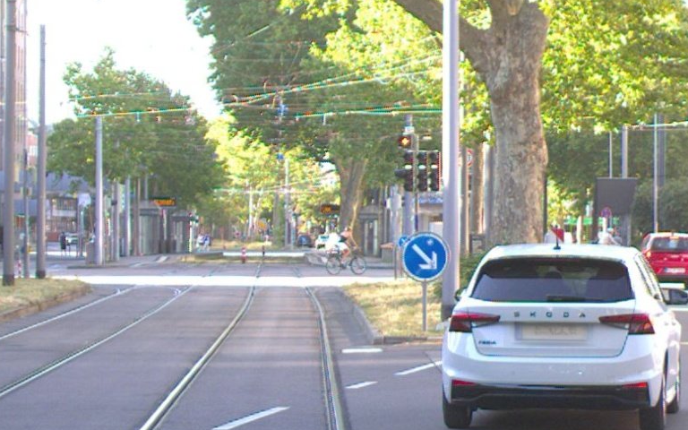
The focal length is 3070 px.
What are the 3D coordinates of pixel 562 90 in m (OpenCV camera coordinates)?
(3.85, -2.19, 54.10)

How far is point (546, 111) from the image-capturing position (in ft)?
177

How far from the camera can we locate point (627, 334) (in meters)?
22.6

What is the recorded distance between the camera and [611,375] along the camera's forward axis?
2253 cm

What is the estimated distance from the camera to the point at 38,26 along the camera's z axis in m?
67.8

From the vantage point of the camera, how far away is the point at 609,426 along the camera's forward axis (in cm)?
2397

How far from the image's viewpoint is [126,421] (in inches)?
959

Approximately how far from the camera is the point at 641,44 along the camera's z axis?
197ft

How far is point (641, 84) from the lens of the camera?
61945 millimetres

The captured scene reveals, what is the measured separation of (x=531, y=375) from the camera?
2261 cm
